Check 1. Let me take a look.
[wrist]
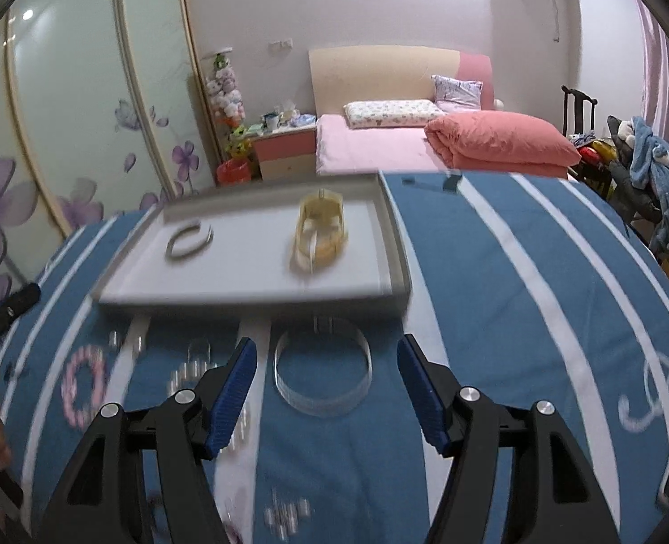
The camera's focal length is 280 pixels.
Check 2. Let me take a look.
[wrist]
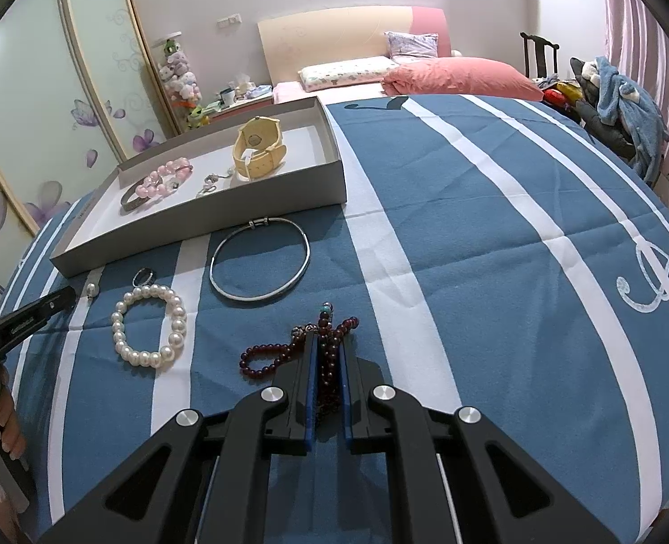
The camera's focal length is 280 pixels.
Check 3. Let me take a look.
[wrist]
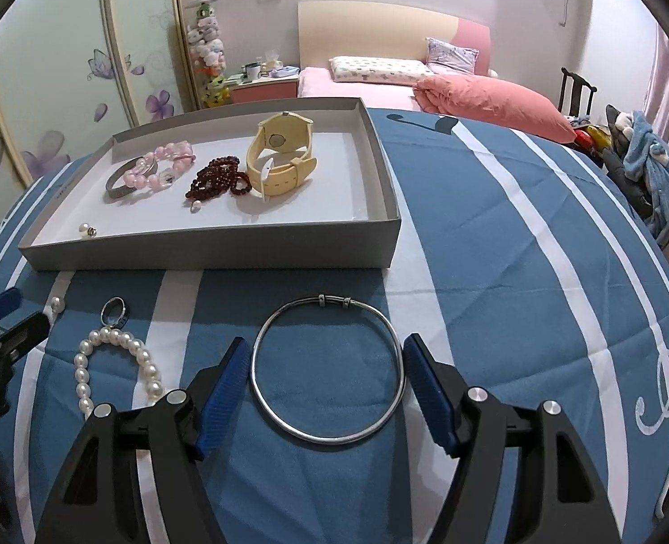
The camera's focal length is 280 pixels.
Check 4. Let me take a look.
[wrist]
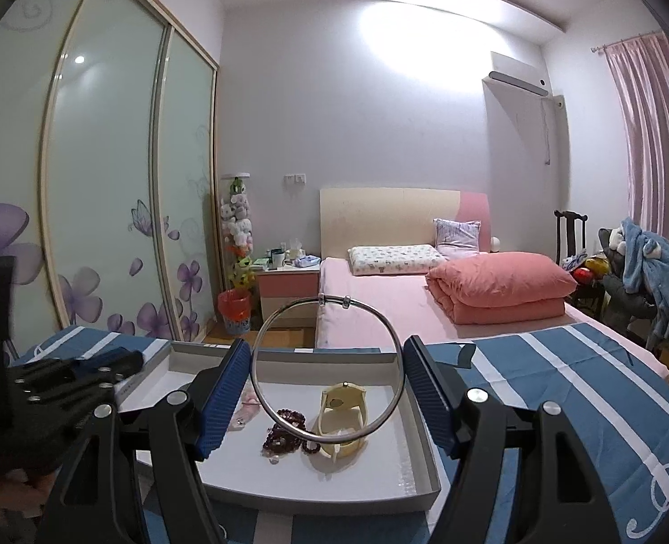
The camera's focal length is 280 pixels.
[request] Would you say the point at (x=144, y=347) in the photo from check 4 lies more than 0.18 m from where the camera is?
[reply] Yes
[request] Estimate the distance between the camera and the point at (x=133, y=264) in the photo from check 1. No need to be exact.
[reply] 0.3 m
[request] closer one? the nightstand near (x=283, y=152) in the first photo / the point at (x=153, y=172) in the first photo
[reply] The point at (x=153, y=172) in the first photo
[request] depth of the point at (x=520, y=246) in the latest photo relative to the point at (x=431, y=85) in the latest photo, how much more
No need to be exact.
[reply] 0.3 m
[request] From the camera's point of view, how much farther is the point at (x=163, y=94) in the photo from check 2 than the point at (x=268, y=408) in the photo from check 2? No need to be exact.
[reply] 1.5 m
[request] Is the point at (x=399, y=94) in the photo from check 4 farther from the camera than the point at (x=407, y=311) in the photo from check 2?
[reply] Yes
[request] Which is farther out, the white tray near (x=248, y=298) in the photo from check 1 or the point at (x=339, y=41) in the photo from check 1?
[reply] The point at (x=339, y=41) in the photo from check 1
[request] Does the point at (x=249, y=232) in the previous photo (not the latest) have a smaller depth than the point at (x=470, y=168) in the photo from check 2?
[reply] Yes
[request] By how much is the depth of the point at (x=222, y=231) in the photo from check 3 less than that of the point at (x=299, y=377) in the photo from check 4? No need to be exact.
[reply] 0.2 m
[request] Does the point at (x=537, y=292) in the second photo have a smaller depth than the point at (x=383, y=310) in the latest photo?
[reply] Yes
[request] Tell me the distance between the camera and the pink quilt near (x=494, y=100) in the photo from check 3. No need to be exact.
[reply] 0.8 m
